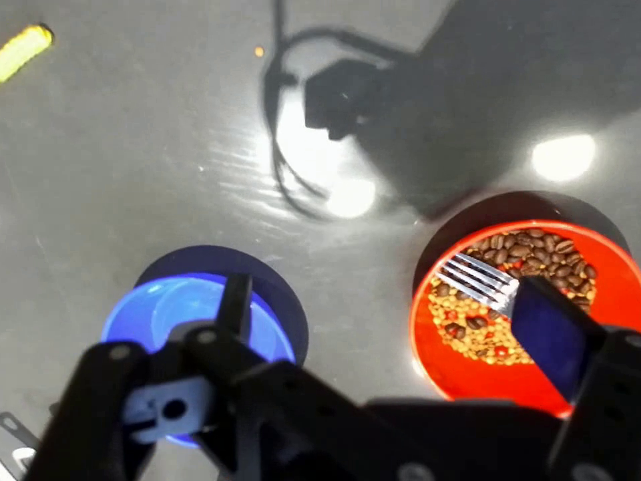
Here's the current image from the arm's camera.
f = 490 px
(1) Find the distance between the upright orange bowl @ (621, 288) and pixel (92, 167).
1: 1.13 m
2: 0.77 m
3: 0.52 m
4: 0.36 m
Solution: 4: 0.36 m
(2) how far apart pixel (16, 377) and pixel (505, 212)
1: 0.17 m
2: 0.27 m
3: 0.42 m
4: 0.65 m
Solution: 3: 0.42 m
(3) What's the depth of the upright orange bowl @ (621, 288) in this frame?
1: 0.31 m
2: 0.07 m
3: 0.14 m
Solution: 1: 0.31 m
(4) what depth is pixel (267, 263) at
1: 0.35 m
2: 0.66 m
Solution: 1: 0.35 m
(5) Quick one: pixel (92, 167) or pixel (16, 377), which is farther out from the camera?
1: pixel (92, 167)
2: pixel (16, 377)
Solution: 2: pixel (16, 377)
